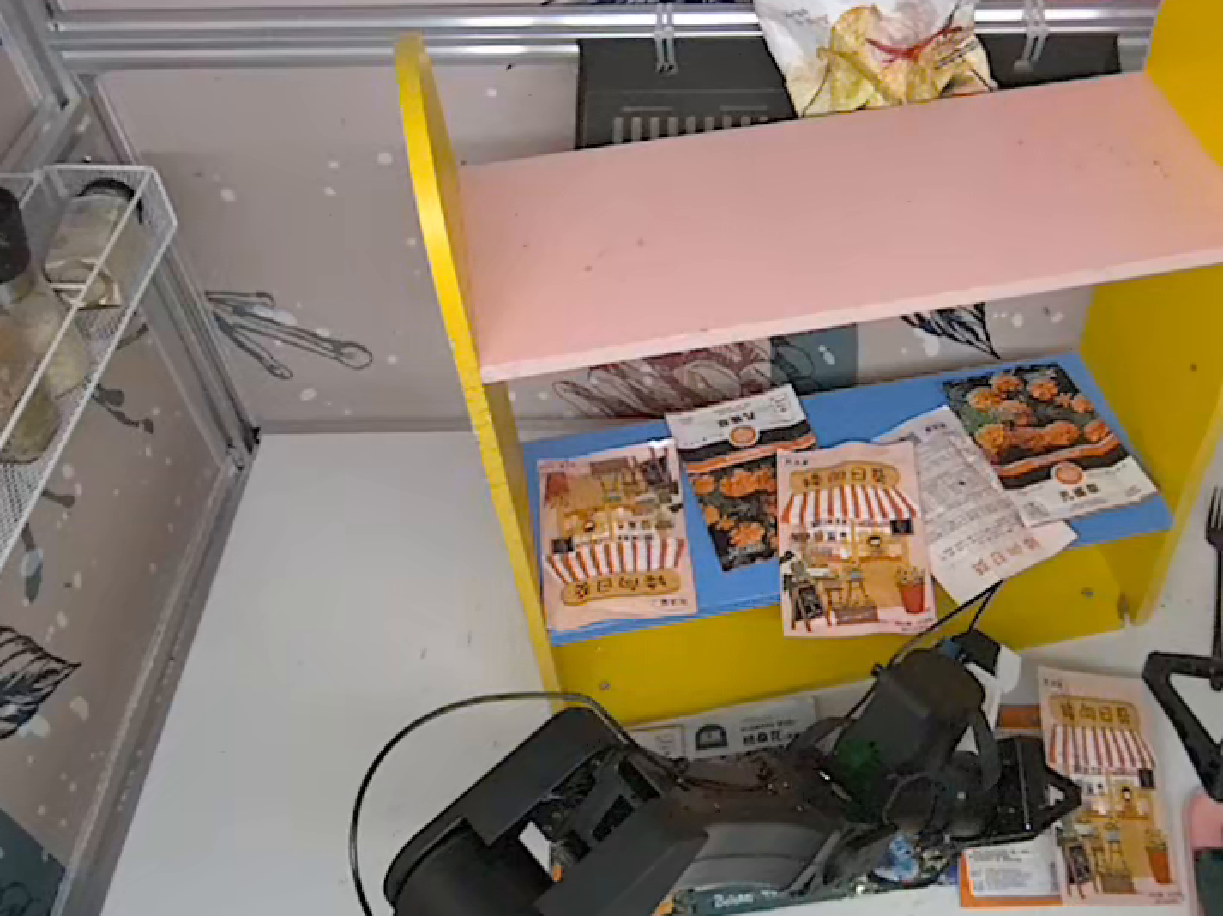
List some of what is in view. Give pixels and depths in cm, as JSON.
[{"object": "pink shop seed bag", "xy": [855, 561], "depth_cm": 94.1}, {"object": "large shop seed bag", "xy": [618, 520], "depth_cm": 96.3}, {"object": "black fork", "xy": [1222, 505], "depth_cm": 115.7}, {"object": "white text seed bag", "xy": [978, 542], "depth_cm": 94.7}]
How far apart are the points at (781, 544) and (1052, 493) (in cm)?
21.8
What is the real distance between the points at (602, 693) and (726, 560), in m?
0.173
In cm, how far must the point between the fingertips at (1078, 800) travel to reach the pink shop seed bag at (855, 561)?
23.8
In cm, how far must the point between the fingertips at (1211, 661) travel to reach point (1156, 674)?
5.2
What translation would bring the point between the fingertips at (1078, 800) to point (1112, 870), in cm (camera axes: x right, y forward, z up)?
2.4, -0.5, -5.0
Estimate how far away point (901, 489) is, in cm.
97.5
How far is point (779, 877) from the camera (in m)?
0.692
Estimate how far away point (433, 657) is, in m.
1.072
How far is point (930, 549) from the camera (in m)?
0.947
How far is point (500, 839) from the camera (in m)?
0.555
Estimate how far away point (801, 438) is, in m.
1.025
